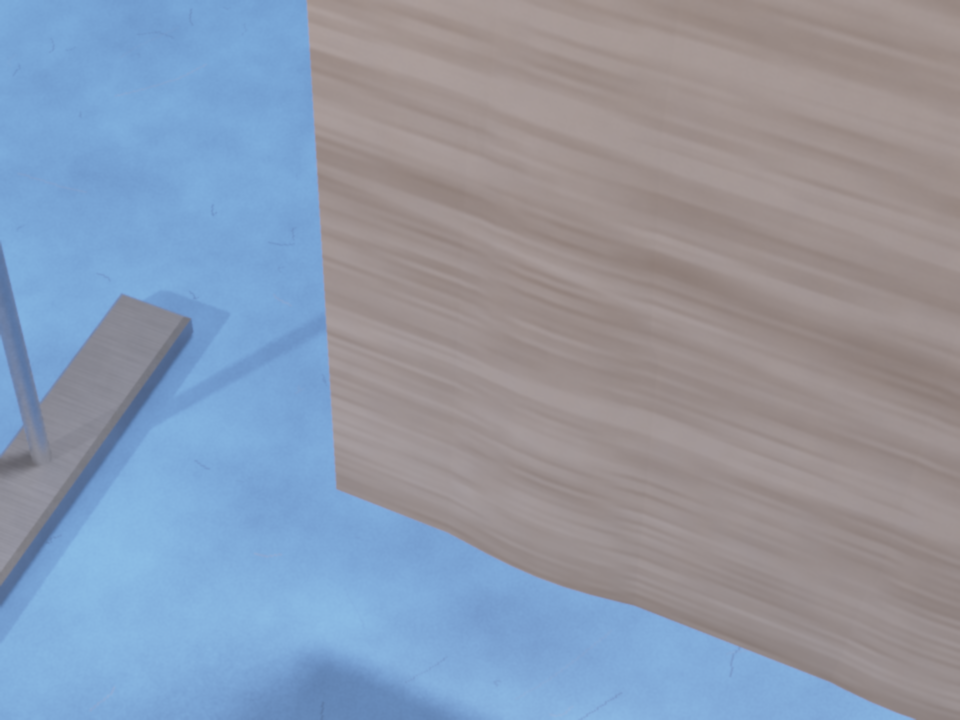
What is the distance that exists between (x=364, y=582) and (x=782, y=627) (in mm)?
175

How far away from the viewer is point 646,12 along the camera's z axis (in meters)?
0.468

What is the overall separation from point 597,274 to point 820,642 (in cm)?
14.2

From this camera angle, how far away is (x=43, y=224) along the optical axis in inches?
32.93

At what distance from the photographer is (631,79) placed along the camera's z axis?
1.588 ft

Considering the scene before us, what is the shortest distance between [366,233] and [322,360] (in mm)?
232

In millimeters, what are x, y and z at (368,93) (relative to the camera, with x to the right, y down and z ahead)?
(-28, -66, 526)

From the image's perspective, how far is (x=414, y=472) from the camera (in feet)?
2.084

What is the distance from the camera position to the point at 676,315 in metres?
0.534

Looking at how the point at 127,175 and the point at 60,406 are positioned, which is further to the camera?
the point at 127,175

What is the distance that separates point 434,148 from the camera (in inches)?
20.87

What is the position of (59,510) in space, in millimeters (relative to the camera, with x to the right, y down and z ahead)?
(-146, 52, 740)

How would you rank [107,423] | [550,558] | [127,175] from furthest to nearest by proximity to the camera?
[127,175] > [107,423] > [550,558]

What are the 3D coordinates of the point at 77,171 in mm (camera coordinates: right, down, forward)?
(-162, -76, 855)

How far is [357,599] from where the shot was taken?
726 mm

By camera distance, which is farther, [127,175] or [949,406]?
[127,175]

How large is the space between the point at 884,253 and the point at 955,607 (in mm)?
124

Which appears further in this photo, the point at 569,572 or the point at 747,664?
the point at 747,664

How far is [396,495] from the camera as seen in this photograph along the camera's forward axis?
648 mm

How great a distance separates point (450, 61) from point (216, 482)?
11.38 inches

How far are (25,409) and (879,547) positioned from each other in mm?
306

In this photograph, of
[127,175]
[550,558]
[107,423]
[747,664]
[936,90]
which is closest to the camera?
[936,90]

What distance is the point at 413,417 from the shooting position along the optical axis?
0.615 metres
